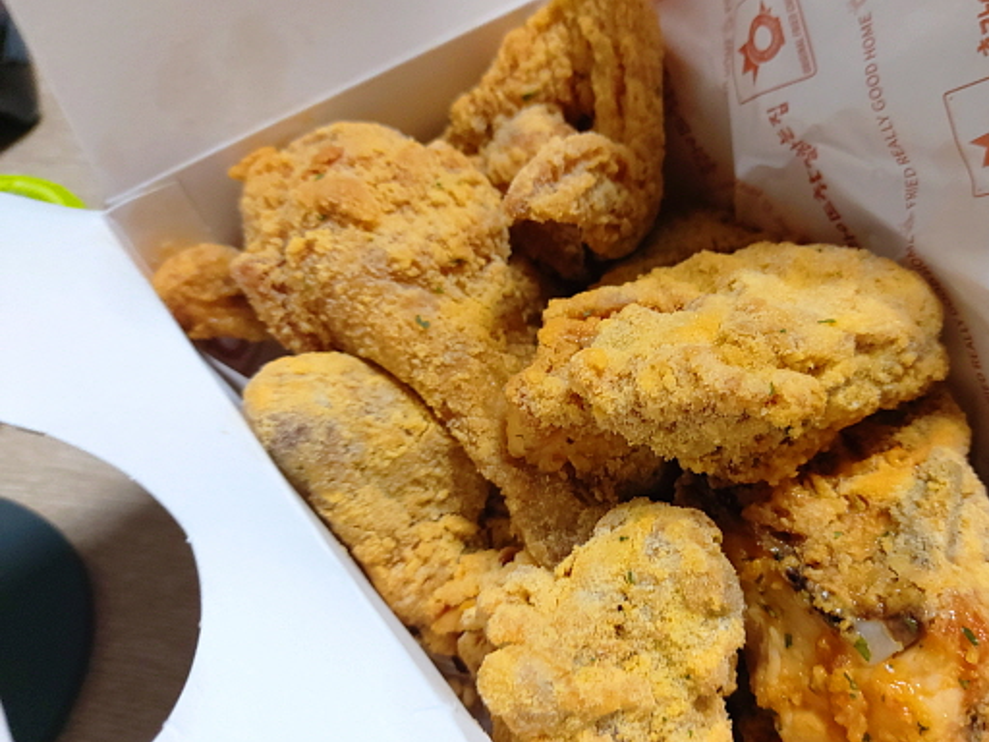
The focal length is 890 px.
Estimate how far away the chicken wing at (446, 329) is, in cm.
22.5
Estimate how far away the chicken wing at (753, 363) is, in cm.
20.0
